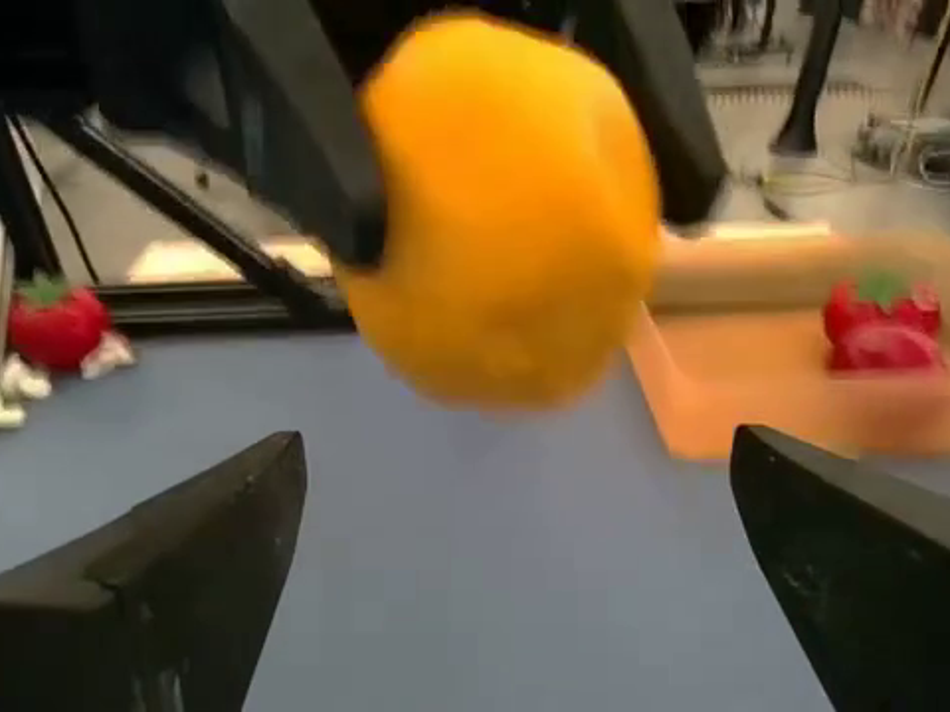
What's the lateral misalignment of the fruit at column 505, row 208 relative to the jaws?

Left 0.003 m

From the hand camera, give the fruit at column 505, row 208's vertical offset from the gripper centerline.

Up 0.045 m

